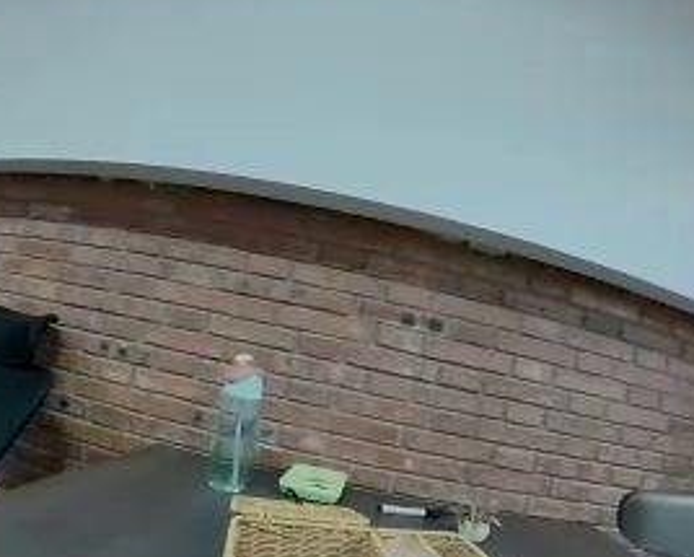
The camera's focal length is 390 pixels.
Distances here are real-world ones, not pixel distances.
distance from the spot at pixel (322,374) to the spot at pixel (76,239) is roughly 86cm
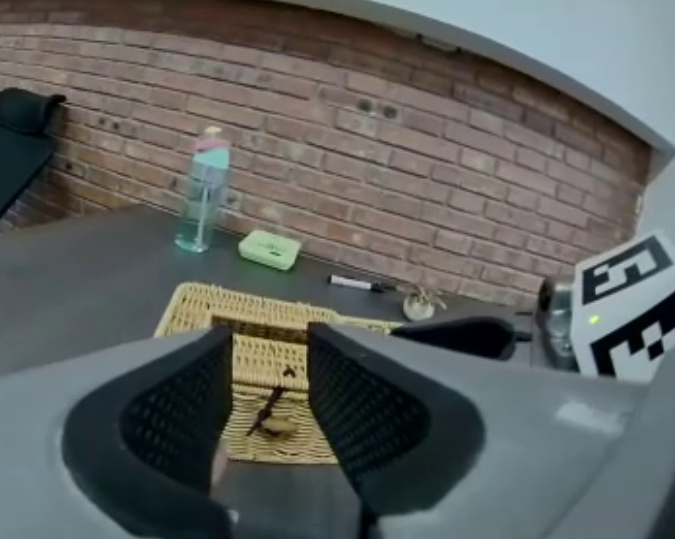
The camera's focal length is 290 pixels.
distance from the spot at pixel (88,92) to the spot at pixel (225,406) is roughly 110cm
